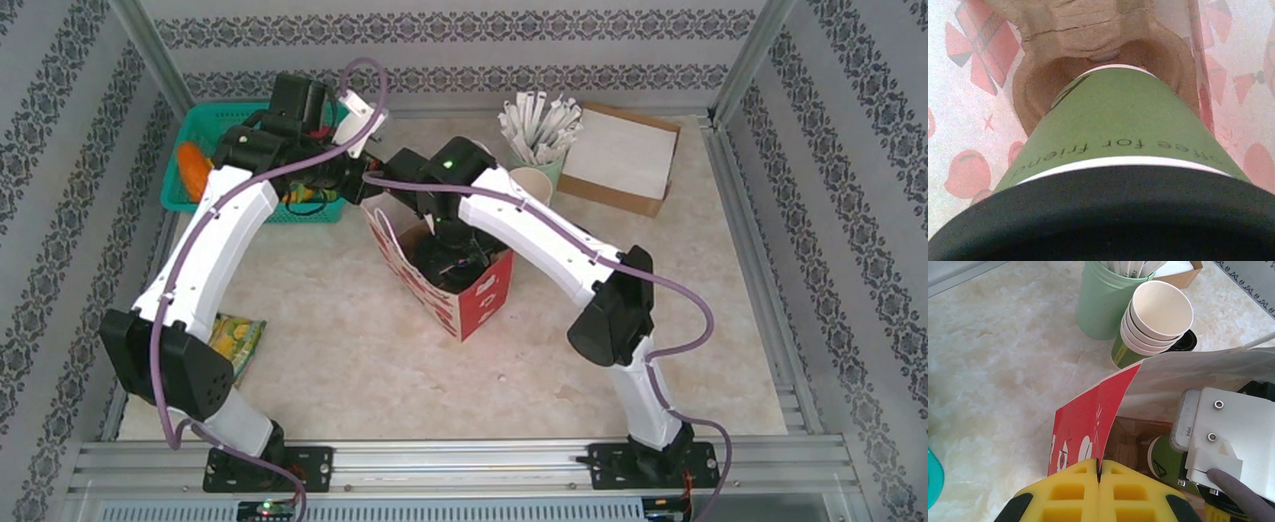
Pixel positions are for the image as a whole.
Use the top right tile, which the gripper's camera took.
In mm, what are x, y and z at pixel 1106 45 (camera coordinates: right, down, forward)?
(3, -43, 164)

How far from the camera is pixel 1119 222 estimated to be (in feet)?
0.162

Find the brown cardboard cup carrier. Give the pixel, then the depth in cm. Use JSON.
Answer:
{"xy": [1068, 5], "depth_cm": 15.8}

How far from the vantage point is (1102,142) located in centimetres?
6.7

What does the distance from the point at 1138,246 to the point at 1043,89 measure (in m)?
0.138

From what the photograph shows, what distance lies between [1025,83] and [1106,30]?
5.1 cm

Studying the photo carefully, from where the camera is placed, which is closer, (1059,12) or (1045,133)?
(1045,133)

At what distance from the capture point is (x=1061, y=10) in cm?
15.9

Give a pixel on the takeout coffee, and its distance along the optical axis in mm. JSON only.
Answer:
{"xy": [1120, 129], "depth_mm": 72}

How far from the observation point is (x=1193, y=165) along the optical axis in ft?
0.196

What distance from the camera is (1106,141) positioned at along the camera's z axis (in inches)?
2.63

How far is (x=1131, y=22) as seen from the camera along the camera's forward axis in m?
0.160

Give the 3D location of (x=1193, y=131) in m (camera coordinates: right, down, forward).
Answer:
(0.024, 0.000, 0.080)

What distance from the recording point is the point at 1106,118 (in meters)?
0.079

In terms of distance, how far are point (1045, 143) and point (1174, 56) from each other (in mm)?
112

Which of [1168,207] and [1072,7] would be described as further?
[1072,7]

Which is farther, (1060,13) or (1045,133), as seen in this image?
(1060,13)

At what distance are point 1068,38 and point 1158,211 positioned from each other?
0.131 meters

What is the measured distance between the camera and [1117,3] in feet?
0.515
